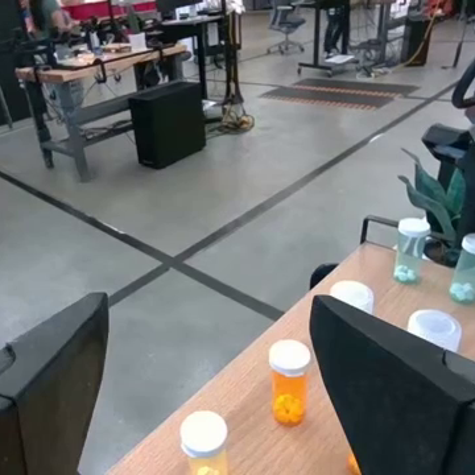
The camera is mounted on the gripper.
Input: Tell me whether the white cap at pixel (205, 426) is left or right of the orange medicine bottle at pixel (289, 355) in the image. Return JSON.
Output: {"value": "left"}
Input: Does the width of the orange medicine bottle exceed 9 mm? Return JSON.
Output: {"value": true}
